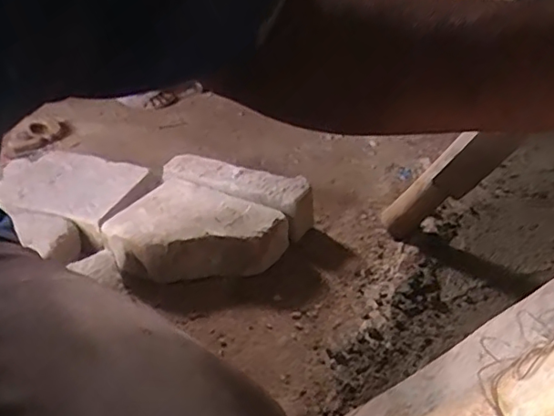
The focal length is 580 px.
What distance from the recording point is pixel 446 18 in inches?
11.46

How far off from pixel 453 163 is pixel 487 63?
20.06 inches

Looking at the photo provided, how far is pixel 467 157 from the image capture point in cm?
72.5

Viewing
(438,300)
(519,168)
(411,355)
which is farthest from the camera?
(519,168)

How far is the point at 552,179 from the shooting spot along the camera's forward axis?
1001 millimetres

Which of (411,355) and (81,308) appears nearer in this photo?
(81,308)

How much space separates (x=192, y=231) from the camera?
888 millimetres

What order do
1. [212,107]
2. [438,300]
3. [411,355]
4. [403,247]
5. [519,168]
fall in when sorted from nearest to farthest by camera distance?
[411,355], [438,300], [403,247], [519,168], [212,107]

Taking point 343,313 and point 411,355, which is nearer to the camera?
point 411,355

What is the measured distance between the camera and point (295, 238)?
1.02 meters

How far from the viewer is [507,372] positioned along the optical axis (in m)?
0.28

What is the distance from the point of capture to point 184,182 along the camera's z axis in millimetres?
1033

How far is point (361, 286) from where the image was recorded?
2.913 feet

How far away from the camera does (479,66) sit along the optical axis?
10.69 inches

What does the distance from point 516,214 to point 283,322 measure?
1.573 feet

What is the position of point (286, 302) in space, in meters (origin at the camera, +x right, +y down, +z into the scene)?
(0.015, 0.144, 0.874)

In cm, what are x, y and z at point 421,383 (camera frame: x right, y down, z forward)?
(9.3, 11.3, 36.9)

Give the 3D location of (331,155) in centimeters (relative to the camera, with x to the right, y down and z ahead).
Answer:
(12.4, -12.0, 132.1)

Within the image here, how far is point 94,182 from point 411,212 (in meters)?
0.55

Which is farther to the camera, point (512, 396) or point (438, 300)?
point (438, 300)

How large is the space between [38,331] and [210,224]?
2.060 ft

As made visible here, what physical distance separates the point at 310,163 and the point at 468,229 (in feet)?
1.41

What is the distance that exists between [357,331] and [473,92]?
22.06 inches
